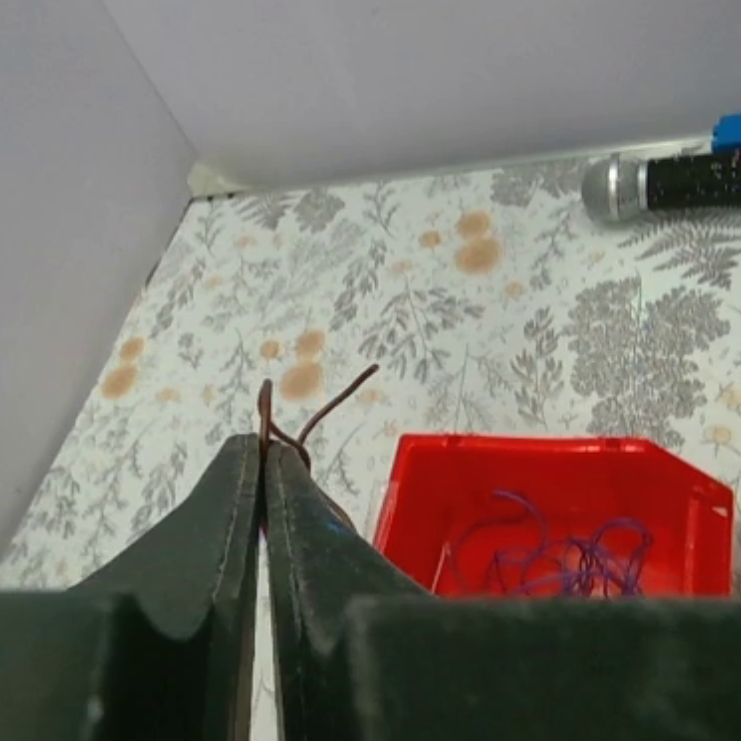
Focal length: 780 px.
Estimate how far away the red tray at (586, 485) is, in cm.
41.5
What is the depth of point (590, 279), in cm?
59.0
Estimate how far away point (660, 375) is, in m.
0.52
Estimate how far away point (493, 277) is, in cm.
63.4
